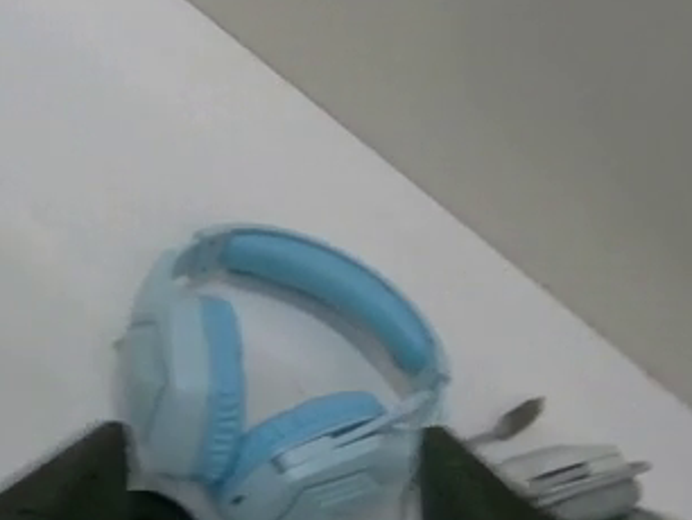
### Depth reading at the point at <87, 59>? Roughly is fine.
Roughly 67 cm from the viewpoint.

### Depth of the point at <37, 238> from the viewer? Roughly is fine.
The point at <37, 238> sits about 56 cm away.

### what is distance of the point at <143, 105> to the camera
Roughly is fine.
The camera is 67 cm from the point at <143, 105>.

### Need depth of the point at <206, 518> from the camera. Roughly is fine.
Approximately 50 cm.

